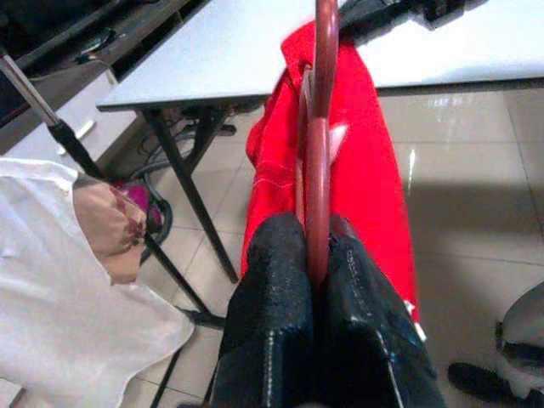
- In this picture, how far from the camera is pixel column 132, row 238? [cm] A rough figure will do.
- 52 cm
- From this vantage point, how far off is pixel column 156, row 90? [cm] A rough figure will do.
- 61 cm
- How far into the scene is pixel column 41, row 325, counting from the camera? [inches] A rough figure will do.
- 22 in
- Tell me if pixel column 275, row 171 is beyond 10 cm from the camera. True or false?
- true
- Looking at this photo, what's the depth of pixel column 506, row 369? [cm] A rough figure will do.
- 62 cm
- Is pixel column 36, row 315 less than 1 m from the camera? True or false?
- true
